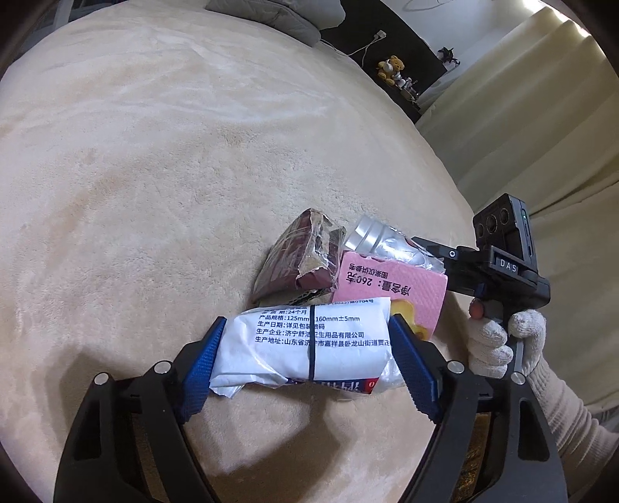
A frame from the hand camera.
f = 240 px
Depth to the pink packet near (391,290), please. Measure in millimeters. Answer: About 122 millimetres.
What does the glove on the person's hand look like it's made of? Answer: Knitted fabric
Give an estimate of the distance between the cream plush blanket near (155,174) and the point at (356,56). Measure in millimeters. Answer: About 1903 millimetres.
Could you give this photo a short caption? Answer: A gripper with blue pads reaches for a white printed packet on a beige bedspread while a gloved hand holds another device nearby.
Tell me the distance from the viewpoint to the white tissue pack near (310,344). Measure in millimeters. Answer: About 89 millimetres.
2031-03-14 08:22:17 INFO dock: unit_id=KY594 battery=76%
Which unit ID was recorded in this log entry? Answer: The unit ID recorded was KY594.
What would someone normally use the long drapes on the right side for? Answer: They are normally used to cover a window, blocking light and giving privacy.
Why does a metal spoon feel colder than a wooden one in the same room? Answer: Metal conducts heat away from your hand faster than wood does, so it feels colder.
